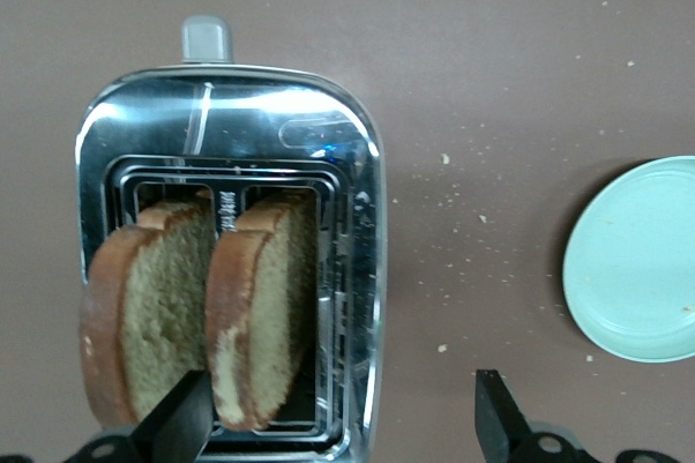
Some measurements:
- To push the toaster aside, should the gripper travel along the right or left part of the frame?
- Left.
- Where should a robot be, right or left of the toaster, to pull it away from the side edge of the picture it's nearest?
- Right.
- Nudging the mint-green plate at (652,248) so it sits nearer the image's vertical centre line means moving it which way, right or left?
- Left.
